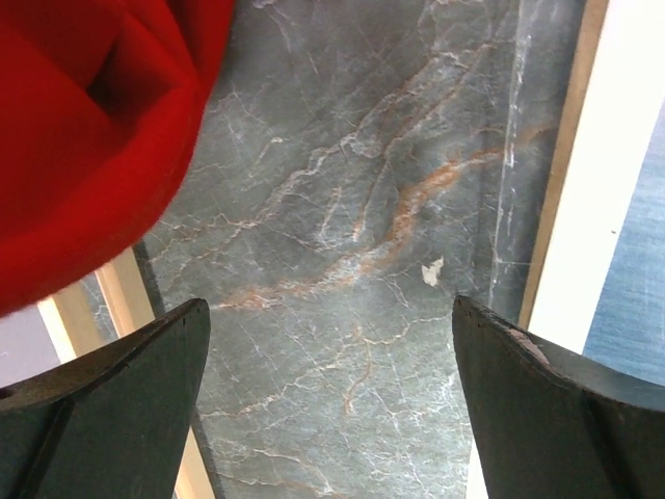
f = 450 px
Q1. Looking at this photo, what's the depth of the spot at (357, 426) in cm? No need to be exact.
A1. Around 19 cm.

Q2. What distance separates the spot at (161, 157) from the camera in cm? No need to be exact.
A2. Estimated at 9 cm.

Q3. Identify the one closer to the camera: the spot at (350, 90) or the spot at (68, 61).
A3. Closer: the spot at (68, 61)

